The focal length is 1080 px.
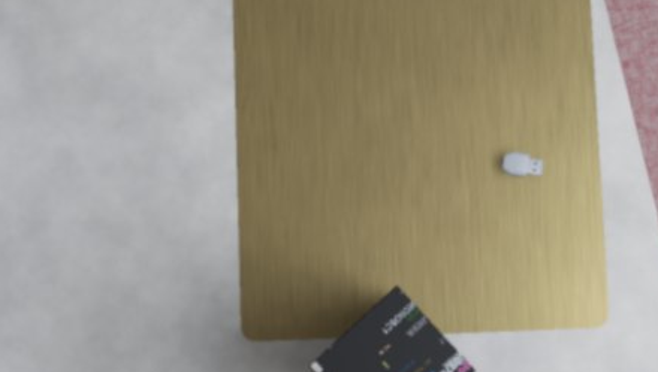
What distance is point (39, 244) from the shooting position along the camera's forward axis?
0.854 meters

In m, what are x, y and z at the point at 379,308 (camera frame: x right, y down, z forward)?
(0.029, 0.071, 0.625)

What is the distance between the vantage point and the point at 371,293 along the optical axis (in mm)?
831

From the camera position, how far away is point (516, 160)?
827mm

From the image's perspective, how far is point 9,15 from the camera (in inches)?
34.66

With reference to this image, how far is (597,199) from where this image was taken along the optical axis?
829 mm

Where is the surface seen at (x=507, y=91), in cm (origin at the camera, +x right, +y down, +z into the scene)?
(14.1, -7.4, 84.5)

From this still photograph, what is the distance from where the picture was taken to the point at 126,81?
0.867 m

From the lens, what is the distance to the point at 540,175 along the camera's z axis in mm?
828

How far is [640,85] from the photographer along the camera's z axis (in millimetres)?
1504

